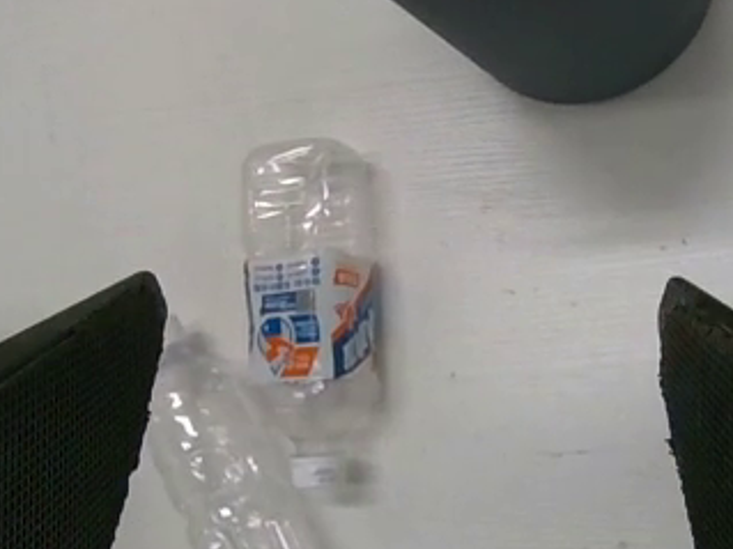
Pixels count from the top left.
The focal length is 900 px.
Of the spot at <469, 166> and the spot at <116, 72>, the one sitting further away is the spot at <116, 72>.
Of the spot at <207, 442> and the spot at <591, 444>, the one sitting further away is the spot at <207, 442>.
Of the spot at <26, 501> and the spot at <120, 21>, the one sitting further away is the spot at <120, 21>.
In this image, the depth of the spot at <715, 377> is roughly 115 millimetres.
